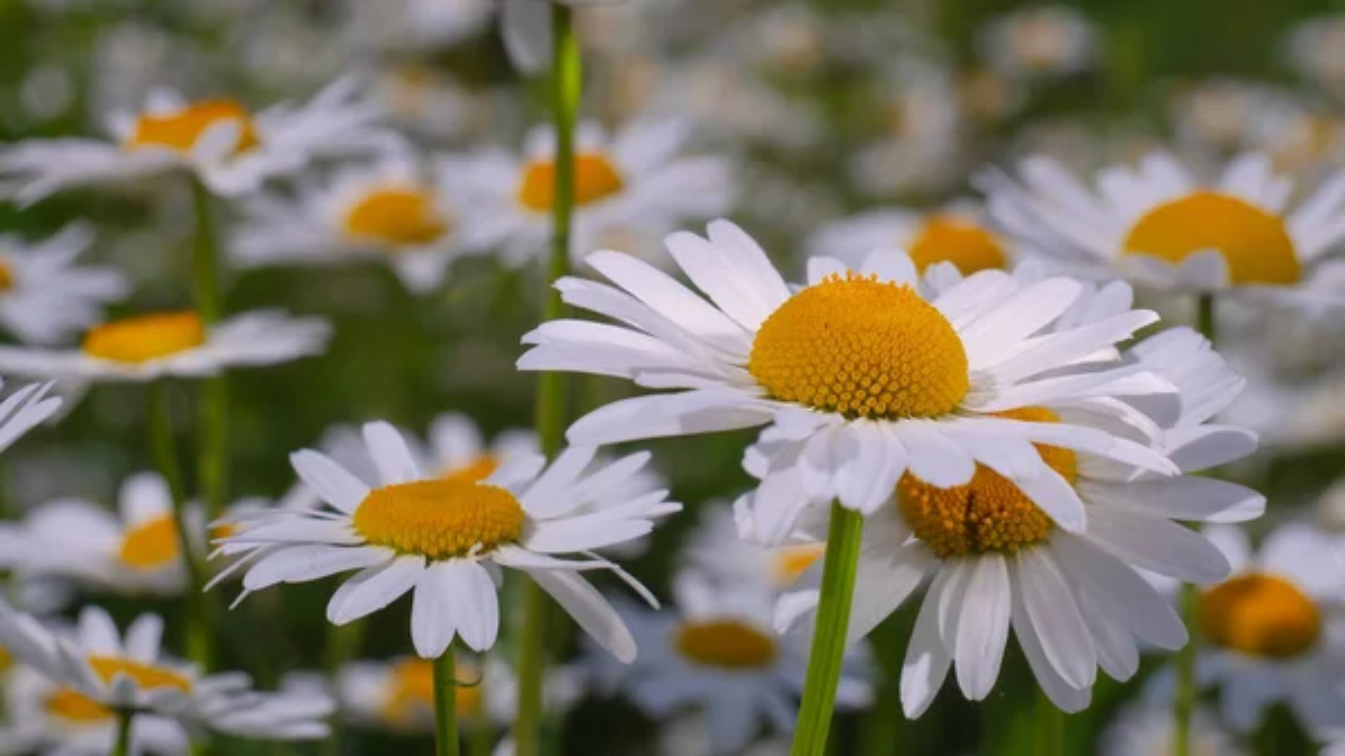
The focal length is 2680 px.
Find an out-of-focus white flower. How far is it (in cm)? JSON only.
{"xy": [601, 187], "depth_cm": 36.8}
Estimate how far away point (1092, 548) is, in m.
0.22
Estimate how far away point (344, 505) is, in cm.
23.8
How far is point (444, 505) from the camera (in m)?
0.23
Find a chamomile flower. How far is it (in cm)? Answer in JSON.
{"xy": [841, 371], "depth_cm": 21.3}
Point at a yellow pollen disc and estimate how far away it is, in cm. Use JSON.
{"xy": [861, 351], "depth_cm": 21.3}
